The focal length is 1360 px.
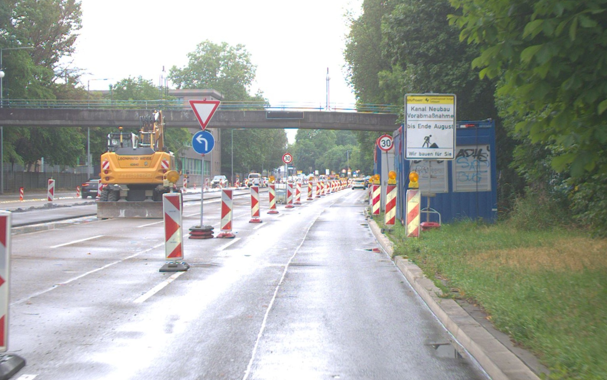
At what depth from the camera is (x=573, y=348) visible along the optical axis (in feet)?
33.2

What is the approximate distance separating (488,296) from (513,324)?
8.76 feet

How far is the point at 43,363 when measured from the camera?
36.9 ft

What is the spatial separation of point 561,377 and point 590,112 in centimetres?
271

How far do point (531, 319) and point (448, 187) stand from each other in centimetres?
2375

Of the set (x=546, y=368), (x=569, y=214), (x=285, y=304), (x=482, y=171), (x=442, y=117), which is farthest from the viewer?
(x=482, y=171)

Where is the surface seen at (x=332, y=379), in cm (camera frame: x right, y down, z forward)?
(23, 146, 1057)

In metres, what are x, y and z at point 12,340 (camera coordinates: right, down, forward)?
(-2.24, 1.15, 10.49)

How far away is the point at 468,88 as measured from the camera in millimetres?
41011

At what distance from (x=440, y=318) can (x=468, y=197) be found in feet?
64.3

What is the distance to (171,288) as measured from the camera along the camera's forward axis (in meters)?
19.0

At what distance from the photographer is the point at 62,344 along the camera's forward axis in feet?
41.3

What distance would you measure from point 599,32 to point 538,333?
2.59 meters

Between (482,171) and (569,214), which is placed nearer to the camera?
(569,214)

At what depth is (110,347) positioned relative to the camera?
12.6m

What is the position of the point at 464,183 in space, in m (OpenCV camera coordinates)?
(4.25, -0.17, 35.78)

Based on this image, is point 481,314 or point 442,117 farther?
point 442,117

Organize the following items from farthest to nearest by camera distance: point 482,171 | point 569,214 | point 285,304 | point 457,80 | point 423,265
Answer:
point 457,80, point 482,171, point 569,214, point 423,265, point 285,304

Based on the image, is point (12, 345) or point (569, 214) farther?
point (569, 214)

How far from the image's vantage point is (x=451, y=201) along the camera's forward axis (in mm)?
35782

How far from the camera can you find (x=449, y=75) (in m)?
42.2

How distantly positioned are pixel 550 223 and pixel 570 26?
20427 millimetres

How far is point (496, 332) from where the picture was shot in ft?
41.6
